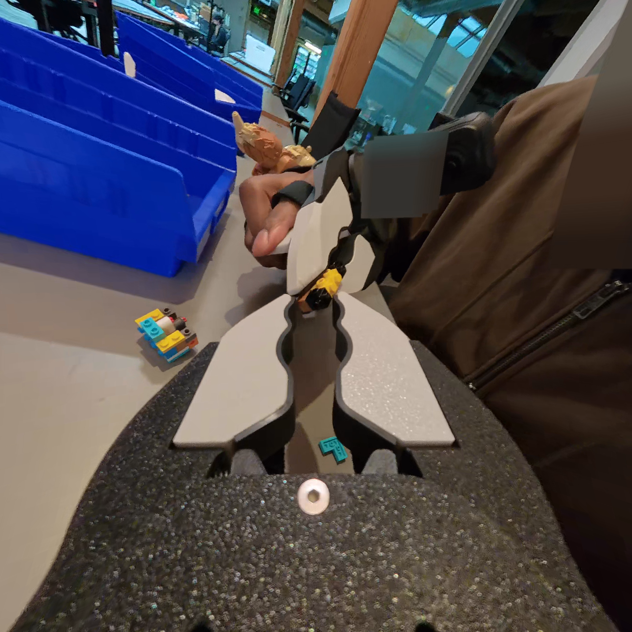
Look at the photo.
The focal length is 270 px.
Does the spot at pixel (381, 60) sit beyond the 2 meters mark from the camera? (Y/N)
Y
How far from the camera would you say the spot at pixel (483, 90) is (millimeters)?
approx. 3967 millimeters
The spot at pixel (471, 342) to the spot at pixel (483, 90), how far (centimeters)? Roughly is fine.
approx. 553 centimeters
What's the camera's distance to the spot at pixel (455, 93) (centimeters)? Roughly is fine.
approx. 289 centimeters
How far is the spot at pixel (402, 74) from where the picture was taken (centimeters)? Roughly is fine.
approx. 424 centimeters
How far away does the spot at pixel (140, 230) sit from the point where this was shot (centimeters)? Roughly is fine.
approx. 21 centimeters
